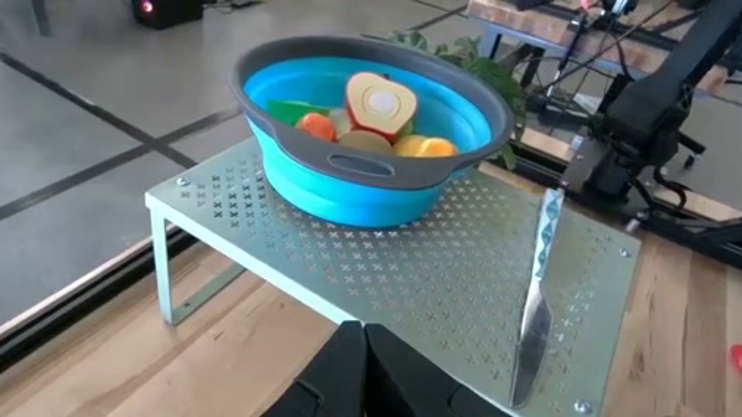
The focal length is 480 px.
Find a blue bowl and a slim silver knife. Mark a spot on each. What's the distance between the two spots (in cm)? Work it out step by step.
Blue bowl: at (406, 185), depth ≈ 24.9 cm
Slim silver knife: at (537, 313), depth ≈ 30.2 cm
Difference across the image ≈ 11.8 cm
Depth difference = 30.2 − 24.9 = 5.3 cm
Distance = √(difference across the image² + depth difference²) = √(11.8² + 5.3²) = 12.9 cm
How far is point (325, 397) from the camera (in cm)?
7.0
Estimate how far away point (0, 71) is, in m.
2.543
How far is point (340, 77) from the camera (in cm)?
40.0
